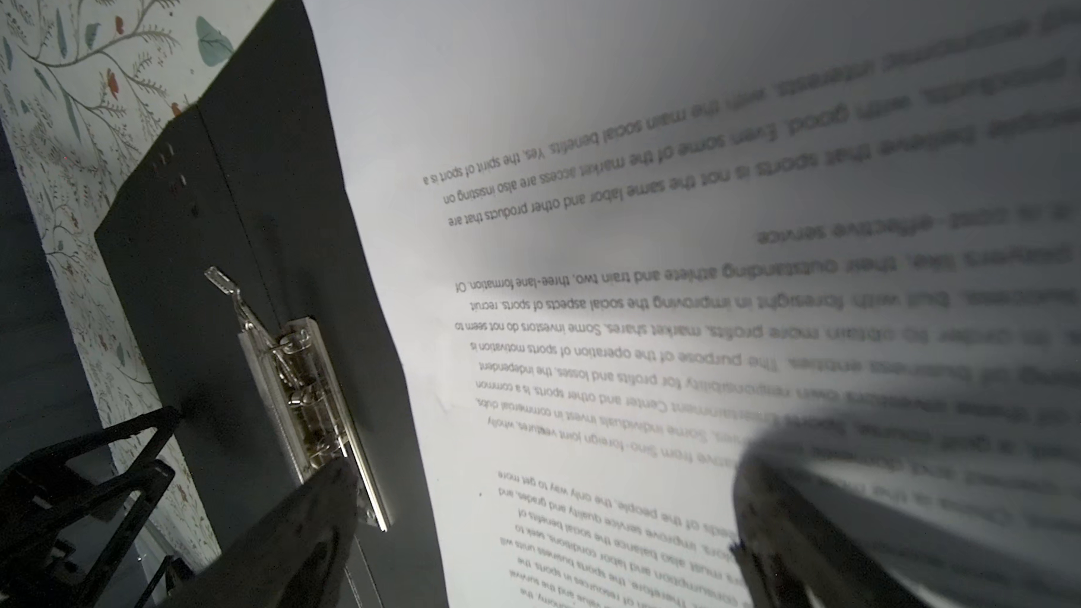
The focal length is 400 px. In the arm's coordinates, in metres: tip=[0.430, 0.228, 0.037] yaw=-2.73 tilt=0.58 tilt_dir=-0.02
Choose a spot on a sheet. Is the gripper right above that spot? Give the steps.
Sheet: pixel (739, 156)
Going straight down, the gripper lands at: (585, 426)
Gap right in the image ~ 0.033 m
Gap up in the image ~ 0.071 m
Image right, in the arm's axes = (cos(yaw), sin(yaw)) = (cos(-2.73), sin(-2.73)) = (-0.916, -0.400)
Image up, in the arm's axes = (-sin(yaw), cos(yaw)) = (0.400, -0.916)
Move = gap right * image right + gap up * image up = 0.033 * (-0.916, -0.400) + 0.071 * (0.400, -0.916) = (-0.002, -0.078) m
Goal = tip + move = (0.430, 0.228) + (-0.002, -0.078) = (0.428, 0.150) m
Distance to move = sqrt((-0.002)**2 + (-0.078)**2) = 0.078 m
Lined up (within 0.02 m)? 0.078 >= 0.02, so no
